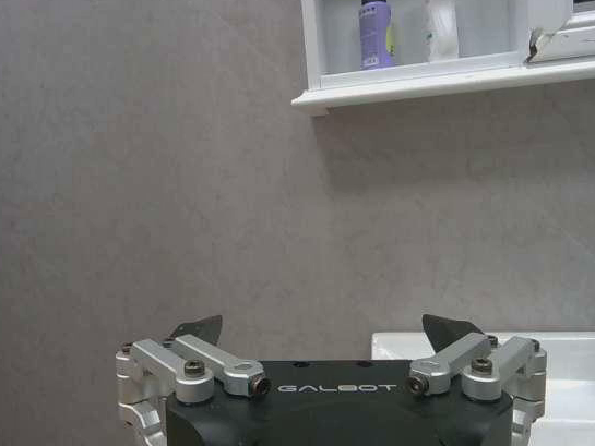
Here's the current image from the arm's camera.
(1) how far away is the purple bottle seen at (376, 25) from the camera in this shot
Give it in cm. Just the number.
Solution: 58.1
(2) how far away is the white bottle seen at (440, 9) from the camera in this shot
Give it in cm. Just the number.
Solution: 55.2
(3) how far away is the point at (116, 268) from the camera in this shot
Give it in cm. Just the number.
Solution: 81.0
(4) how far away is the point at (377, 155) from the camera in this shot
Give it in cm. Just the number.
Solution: 67.3
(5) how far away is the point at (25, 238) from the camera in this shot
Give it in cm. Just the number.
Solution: 84.1
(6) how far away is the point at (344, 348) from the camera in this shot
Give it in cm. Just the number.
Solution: 73.7
